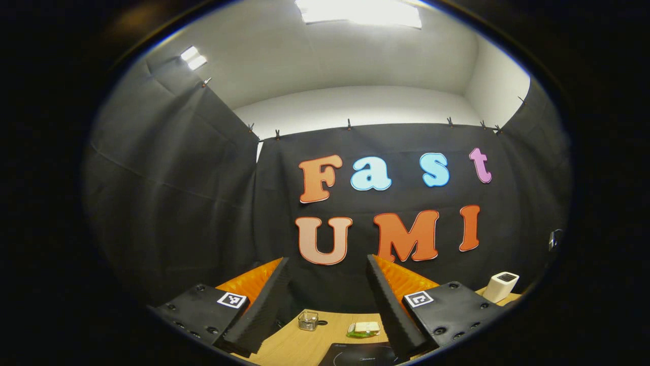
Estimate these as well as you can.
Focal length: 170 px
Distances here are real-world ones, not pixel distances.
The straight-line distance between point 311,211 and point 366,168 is 0.37 metres.
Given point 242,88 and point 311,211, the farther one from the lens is point 242,88.
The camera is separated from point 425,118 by 1.44 metres.
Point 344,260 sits 0.68 metres from the camera.
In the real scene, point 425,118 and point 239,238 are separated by 2.12 metres, point to point.
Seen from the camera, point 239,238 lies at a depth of 0.70 metres.
